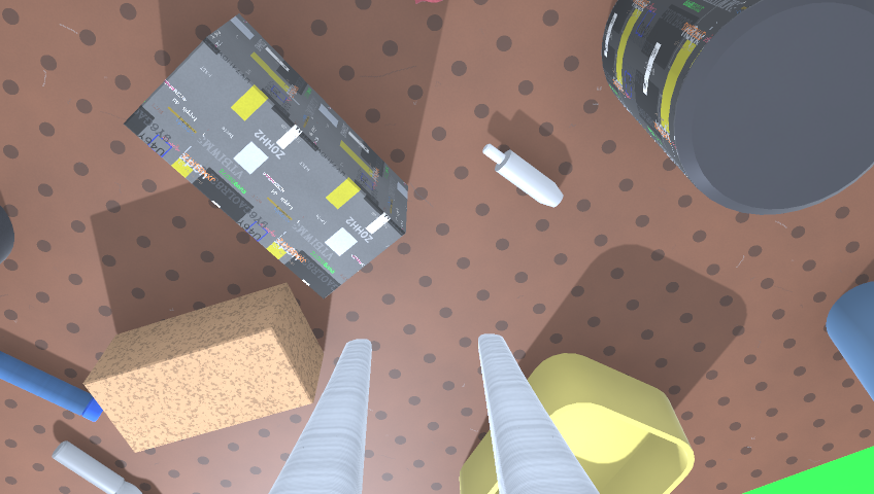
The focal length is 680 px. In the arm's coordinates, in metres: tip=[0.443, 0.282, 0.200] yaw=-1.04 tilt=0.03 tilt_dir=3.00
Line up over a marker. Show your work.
Marker: at (48, 387)
Where the gripper would land: (424, 125)
Gap right in the image ≈ -0.216 m
Gap up in the image ≈ -0.142 m
Image right, in the arm's axes = (cos(yaw), sin(yaw)) = (cos(-1.04), sin(-1.04)) = (0.506, -0.862)
Image up, in the arm's axes = (-sin(yaw), cos(yaw)) = (0.862, 0.506)
Move = gap right × image right + gap up × image up = -0.216 × (0.506, -0.862) + (-0.142) × (0.862, 0.506) = (-0.232, 0.114) m
New position = tip + move = (0.443, 0.282) + (-0.232, 0.114) = (0.211, 0.396) m
Distance to move = √((-0.232)² + 0.114²) = 0.258 m
Lined up to begin with (within 0.02 m)? 0.258 ≥ 0.02, so no
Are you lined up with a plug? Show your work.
Plug: at (525, 176)
Where the gripper would land: (424, 125)
Gap right in the image ≈ 0.047 m
Gap up in the image ≈ -0.023 m
Image right, in the arm's axes = (cos(yaw), sin(yaw)) = (cos(-1.04), sin(-1.04)) = (0.506, -0.862)
Image up, in the arm's axes = (-sin(yaw), cos(yaw)) = (0.862, 0.506)
Move = gap right × image right + gap up × image up = 0.047 × (0.506, -0.862) + (-0.023) × (0.862, 0.506) = (0.004, -0.052) m
New position = tip + move = (0.443, 0.282) + (0.004, -0.052) = (0.447, 0.230) m
Distance to move = √(0.004² + (-0.052)²) = 0.052 m
Lined up (within 0.02 m)? 0.052 ≥ 0.02, so no
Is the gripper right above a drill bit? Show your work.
Drill bit: at (92, 469)
Where the gripper would land: (424, 125)
Gap right in the image ≈ -0.209 m
Gap up in the image ≈ -0.208 m
Image right, in the arm's axes = (cos(yaw), sin(yaw)) = (cos(-1.04), sin(-1.04)) = (0.506, -0.862)
Image up, in the arm's axes = (-sin(yaw), cos(yaw)) = (0.862, 0.506)
Move = gap right × image right + gap up × image up = -0.209 × (0.506, -0.862) + (-0.208) × (0.862, 0.506) = (-0.285, 0.075) m
New position = tip + move = (0.443, 0.282) + (-0.285, 0.075) = (0.158, 0.357) m
Distance to move = √((-0.285)² + 0.075²) = 0.295 m
Lined up (within 0.02 m)? 0.295 ≥ 0.02, so no
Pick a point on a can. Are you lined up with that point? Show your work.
Can: at (750, 94)
Where the gripper would land: (424, 125)
Gap right in the image ≈ 0.101 m
Gap up in the image ≈ 0.042 m
Image right, in the arm's axes = (cos(yaw), sin(yaw)) = (cos(-1.04), sin(-1.04)) = (0.506, -0.862)
Image up, in the arm's axes = (-sin(yaw), cos(yaw)) = (0.862, 0.506)
Move = gap right × image right + gap up × image up = 0.101 × (0.506, -0.862) + 0.042 × (0.862, 0.506) = (0.087, -0.066) m
New position = tip + move = (0.443, 0.282) + (0.087, -0.066) = (0.530, 0.216) m
Distance to move = √(0.087² + (-0.066)²) = 0.109 m
Lined up (within 0.02 m)? 0.109 ≥ 0.02, so no
